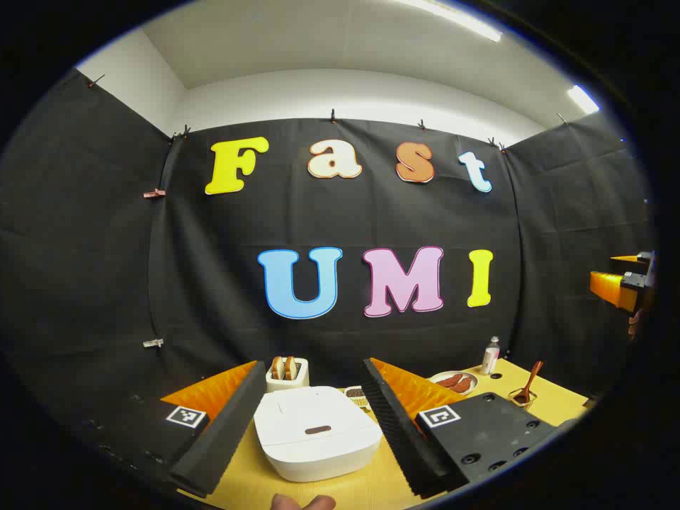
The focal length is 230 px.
Operator: I need to know which of the toaster near 287,374 and the point at 449,177 is farther from the camera.
Robot: the point at 449,177
Operator: Report the depth value at the point at 376,343. In cm, please.
Robot: 85.0 cm
Operator: Tell me if the point at 422,241 is nearer to the camera than 40 cm.
Robot: no
Operator: In this picture, how far from the camera is the point at 350,144? In cm, please.
Robot: 93.4 cm
Operator: What's the depth of the point at 479,141 in this frame? In cm, please.
Robot: 99.3 cm
